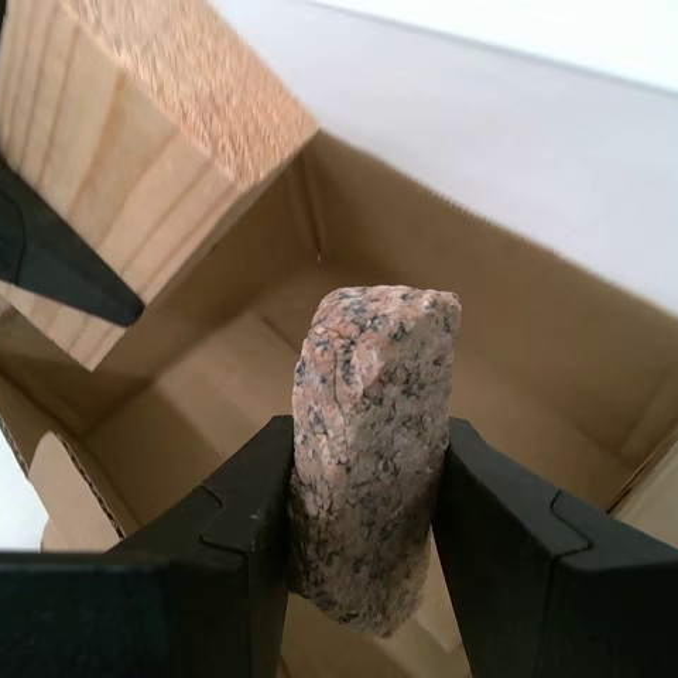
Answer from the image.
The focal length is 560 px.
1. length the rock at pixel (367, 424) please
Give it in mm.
It's 57 mm long.
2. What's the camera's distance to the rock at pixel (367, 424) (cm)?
That's 7.9 cm.
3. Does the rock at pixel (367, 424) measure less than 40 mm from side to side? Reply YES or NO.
YES.
